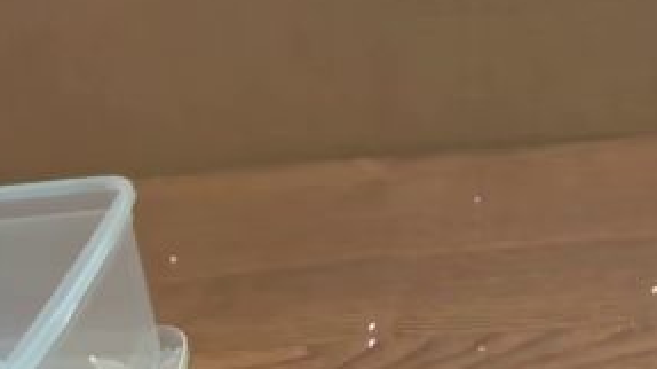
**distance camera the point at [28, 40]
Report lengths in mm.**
613 mm

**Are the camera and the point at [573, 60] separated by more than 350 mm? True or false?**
true

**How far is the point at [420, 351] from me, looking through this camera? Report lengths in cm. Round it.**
38 cm

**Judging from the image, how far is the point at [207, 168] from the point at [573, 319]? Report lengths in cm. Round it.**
36 cm

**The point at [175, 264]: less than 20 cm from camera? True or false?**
false

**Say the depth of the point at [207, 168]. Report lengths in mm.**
642 mm

